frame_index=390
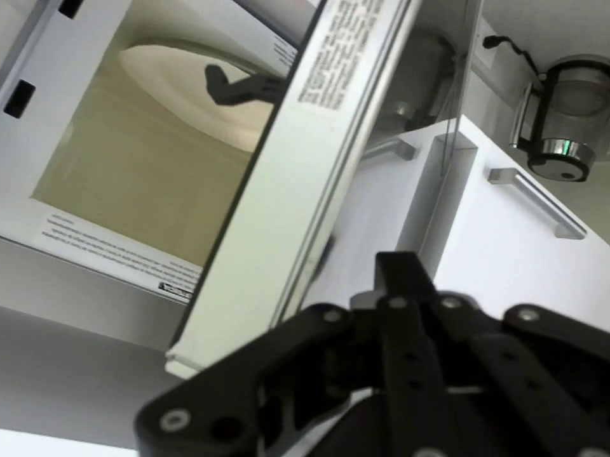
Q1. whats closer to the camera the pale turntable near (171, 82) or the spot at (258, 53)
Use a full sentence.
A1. Comparing the pale turntable near (171, 82) and the spot at (258, 53), the smaller distance from the camera belongs to the spot at (258, 53).

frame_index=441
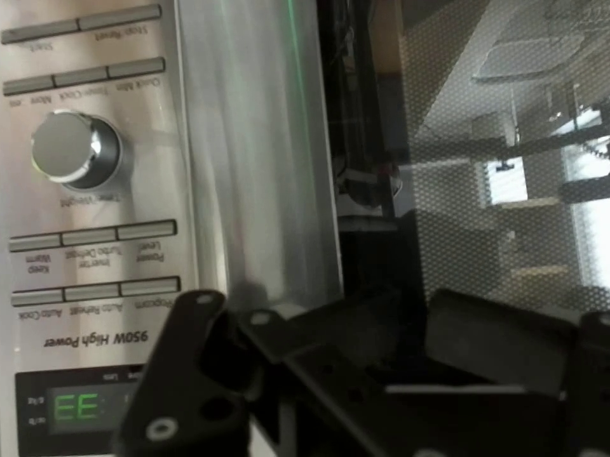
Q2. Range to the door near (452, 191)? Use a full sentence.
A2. The door near (452, 191) appears at a camera distance of 6.5 inches.

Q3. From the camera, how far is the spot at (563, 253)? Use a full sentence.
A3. The depth of the spot at (563, 253) is 6.3 inches.

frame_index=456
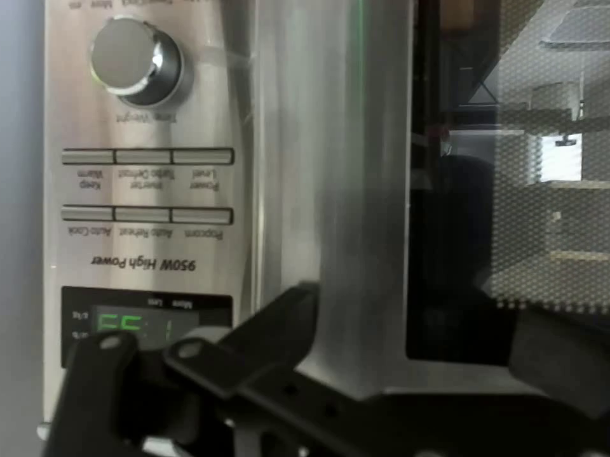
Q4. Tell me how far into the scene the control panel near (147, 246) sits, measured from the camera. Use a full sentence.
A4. From the look of it, the control panel near (147, 246) is 6.6 inches from the camera.

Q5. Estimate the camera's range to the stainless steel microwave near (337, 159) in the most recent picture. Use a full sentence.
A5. The distance from the camera to the stainless steel microwave near (337, 159) in the most recent picture is 5.9 inches.

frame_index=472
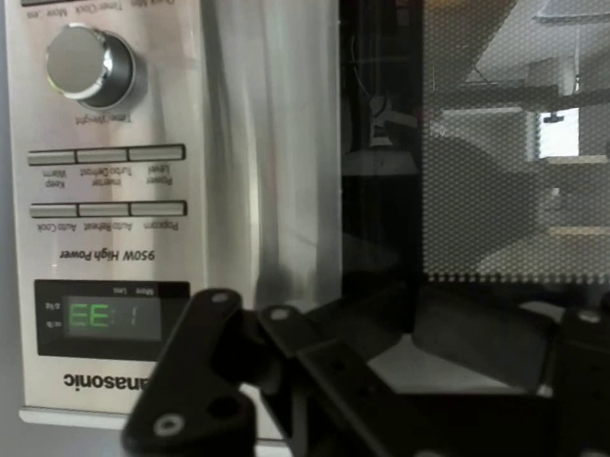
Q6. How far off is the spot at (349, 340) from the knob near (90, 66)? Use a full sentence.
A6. In the real scene, the knob near (90, 66) and the spot at (349, 340) are separated by 5.0 inches, point to point.

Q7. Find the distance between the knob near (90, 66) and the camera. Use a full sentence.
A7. The depth at the knob near (90, 66) is 6.4 inches.

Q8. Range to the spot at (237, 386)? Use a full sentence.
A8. Looking through the camera, the spot at (237, 386) is about 3.7 inches away.

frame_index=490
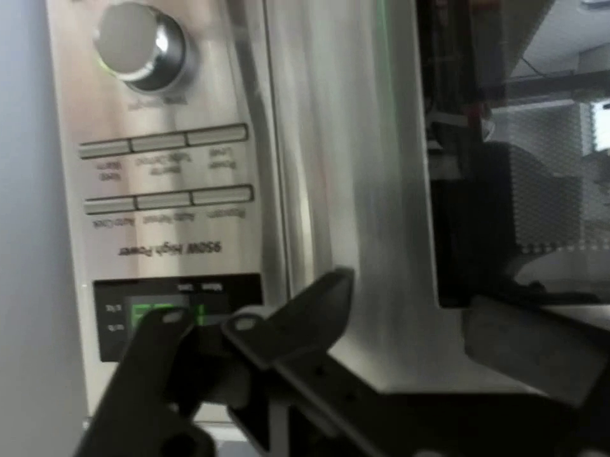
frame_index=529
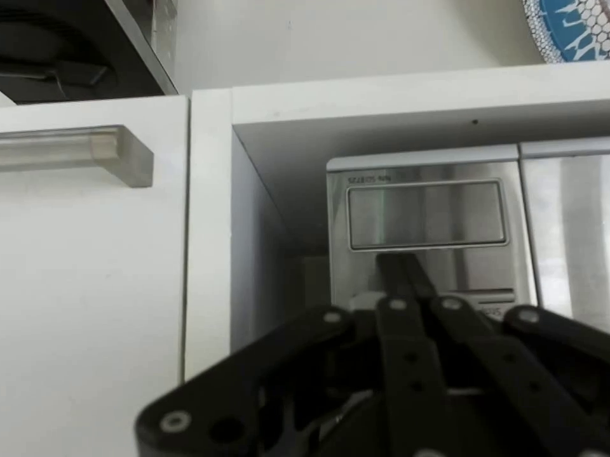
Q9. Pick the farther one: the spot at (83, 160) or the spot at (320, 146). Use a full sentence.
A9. Between the spot at (83, 160) and the spot at (320, 146), the object deeper in the scene is the spot at (320, 146).

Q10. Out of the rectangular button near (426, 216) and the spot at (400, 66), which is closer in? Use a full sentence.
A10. Between the rectangular button near (426, 216) and the spot at (400, 66), the lens is nearest to the rectangular button near (426, 216).

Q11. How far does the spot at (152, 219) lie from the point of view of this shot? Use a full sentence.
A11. The camera sees the spot at (152, 219) at a depth of 8.1 inches.

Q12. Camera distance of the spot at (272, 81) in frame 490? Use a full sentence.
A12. The distance from the camera to the spot at (272, 81) in frame 490 is 6.0 inches.

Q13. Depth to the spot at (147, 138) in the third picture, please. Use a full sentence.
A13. The spot at (147, 138) in the third picture is at a depth of 6.5 inches.

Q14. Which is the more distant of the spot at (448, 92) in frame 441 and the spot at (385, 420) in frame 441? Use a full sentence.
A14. Of the spot at (448, 92) in frame 441 and the spot at (385, 420) in frame 441, the one farther from the camera is the spot at (448, 92) in frame 441.

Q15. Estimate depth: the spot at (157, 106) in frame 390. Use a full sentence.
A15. The camera is separated from the spot at (157, 106) in frame 390 by 25.8 inches.

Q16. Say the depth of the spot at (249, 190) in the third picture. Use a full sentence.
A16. Measured from the camera, the spot at (249, 190) in the third picture is 6.2 inches away.

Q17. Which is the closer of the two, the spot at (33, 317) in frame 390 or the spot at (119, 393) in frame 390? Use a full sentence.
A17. Of the spot at (33, 317) in frame 390 and the spot at (119, 393) in frame 390, the lower depth value goes to the spot at (119, 393) in frame 390.

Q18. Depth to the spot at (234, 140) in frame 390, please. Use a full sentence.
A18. The spot at (234, 140) in frame 390 sits 24.0 inches from the camera.

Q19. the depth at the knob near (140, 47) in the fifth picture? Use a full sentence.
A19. From the lens, the knob near (140, 47) in the fifth picture is about 6.0 inches away.

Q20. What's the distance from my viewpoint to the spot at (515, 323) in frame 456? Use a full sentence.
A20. The camera is separated from the spot at (515, 323) in frame 456 by 5.7 inches.

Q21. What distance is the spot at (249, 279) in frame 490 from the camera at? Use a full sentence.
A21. The spot at (249, 279) in frame 490 appears at a camera distance of 6.4 inches.

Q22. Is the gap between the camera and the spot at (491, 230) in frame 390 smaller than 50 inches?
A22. yes

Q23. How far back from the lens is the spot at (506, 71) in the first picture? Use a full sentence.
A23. Looking through the camera, the spot at (506, 71) in the first picture is about 42.3 inches away.

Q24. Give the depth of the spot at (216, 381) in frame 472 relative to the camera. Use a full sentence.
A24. Relative to the camera, the spot at (216, 381) in frame 472 sits at a depth of 3.7 inches.

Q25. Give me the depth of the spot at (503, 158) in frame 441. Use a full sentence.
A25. From where the picture was taken, the spot at (503, 158) in frame 441 is about 6.5 inches away.

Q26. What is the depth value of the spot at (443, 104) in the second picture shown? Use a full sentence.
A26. The camera is separated from the spot at (443, 104) in the second picture shown by 6.6 inches.

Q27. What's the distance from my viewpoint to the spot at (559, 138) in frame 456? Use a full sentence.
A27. In camera coordinates, the spot at (559, 138) in frame 456 has a depth of 5.7 inches.

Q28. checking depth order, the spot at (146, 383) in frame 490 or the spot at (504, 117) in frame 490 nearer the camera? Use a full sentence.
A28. Measured from the camera, the closer of the spot at (146, 383) in frame 490 and the spot at (504, 117) in frame 490 is the spot at (146, 383) in frame 490.

